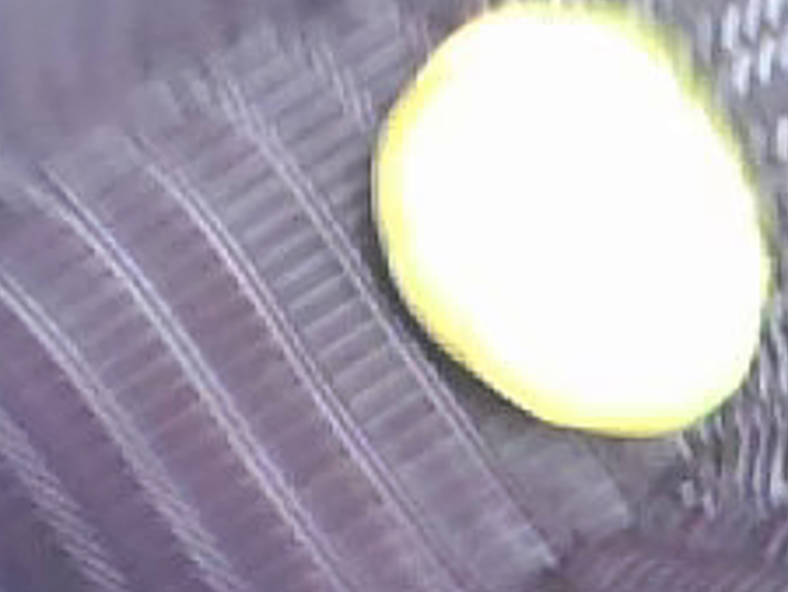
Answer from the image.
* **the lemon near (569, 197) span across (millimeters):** 79
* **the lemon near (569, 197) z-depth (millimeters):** 385
